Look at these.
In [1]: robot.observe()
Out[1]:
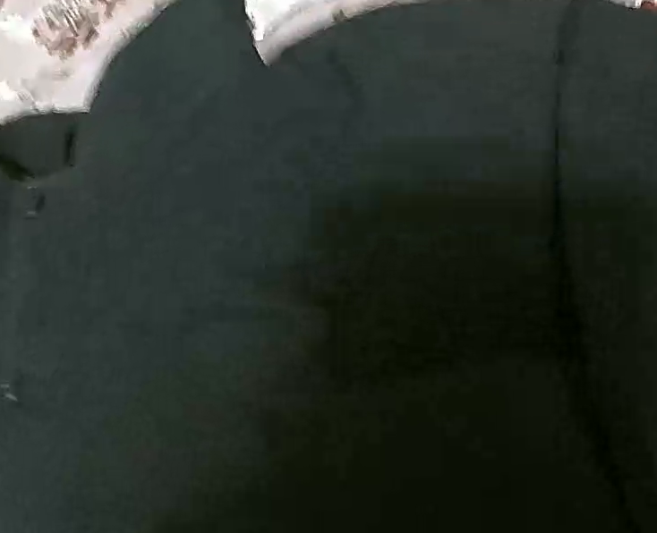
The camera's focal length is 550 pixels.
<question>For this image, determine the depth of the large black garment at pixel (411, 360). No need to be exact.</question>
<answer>About 14 cm</answer>
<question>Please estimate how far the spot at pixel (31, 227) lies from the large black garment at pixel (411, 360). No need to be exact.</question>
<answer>About 20 cm</answer>
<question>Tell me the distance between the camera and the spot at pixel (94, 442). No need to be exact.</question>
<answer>About 18 cm</answer>
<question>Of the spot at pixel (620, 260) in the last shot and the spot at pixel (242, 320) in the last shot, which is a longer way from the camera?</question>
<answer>The spot at pixel (242, 320) in the last shot</answer>
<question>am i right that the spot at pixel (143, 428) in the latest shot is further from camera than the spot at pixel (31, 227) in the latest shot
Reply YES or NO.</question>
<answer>NO</answer>
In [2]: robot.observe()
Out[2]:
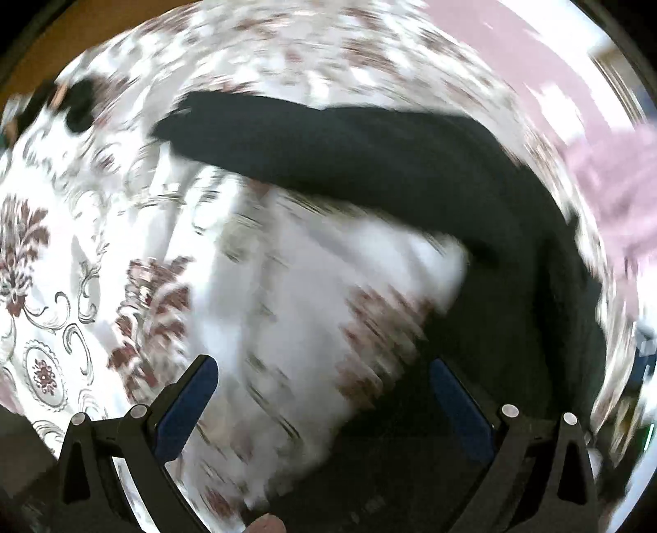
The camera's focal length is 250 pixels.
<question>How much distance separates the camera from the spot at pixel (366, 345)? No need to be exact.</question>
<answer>About 16 cm</answer>
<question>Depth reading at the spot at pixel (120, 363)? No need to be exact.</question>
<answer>About 14 cm</answer>
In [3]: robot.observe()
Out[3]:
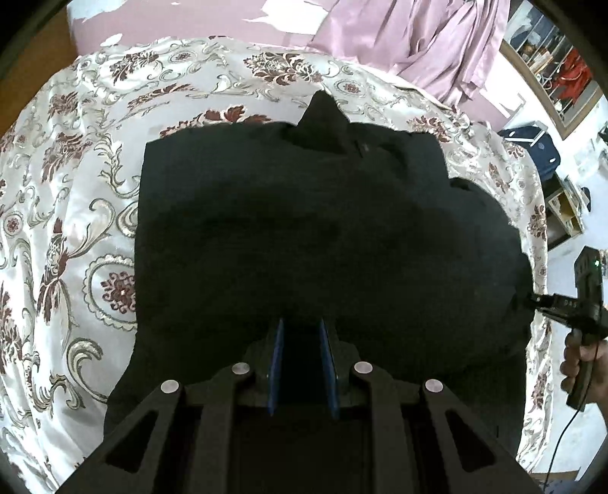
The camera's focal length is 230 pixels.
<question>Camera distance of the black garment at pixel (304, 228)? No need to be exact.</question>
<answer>About 16 cm</answer>
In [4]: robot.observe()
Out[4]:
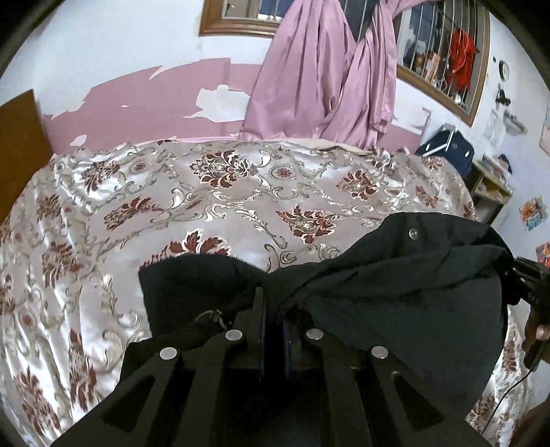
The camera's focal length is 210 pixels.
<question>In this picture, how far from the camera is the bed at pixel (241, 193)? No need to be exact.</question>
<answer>About 53 cm</answer>
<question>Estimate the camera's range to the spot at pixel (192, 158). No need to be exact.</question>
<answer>About 58 cm</answer>
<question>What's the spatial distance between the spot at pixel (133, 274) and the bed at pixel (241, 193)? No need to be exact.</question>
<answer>About 33 cm</answer>
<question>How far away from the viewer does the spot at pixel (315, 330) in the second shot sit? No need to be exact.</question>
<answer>About 15 cm</answer>
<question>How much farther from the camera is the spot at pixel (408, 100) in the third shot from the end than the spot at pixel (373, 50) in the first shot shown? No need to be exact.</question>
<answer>13 cm</answer>
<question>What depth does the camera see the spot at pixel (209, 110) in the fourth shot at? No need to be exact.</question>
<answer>About 74 cm</answer>
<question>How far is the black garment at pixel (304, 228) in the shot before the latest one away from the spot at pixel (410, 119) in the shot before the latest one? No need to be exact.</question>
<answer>About 62 cm</answer>
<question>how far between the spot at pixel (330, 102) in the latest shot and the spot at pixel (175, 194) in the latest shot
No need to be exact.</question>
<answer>About 71 cm</answer>
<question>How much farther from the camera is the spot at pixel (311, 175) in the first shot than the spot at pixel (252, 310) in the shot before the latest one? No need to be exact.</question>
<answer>3 cm</answer>
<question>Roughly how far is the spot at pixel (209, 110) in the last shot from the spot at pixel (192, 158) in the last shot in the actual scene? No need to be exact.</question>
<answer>About 34 cm</answer>
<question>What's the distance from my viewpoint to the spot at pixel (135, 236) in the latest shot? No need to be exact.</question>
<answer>About 32 cm</answer>
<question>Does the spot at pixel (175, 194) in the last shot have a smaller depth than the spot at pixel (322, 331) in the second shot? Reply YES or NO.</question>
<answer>NO</answer>
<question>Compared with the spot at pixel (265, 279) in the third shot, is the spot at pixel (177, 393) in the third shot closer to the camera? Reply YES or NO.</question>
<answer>YES</answer>
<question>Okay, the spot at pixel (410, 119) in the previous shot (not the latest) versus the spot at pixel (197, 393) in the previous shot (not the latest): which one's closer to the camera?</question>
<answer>The spot at pixel (197, 393) in the previous shot (not the latest)</answer>
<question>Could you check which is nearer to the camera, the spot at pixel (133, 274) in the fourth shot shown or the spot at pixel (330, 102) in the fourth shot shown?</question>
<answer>The spot at pixel (133, 274) in the fourth shot shown</answer>
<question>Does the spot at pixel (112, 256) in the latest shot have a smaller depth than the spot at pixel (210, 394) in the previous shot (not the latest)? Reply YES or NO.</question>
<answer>NO</answer>
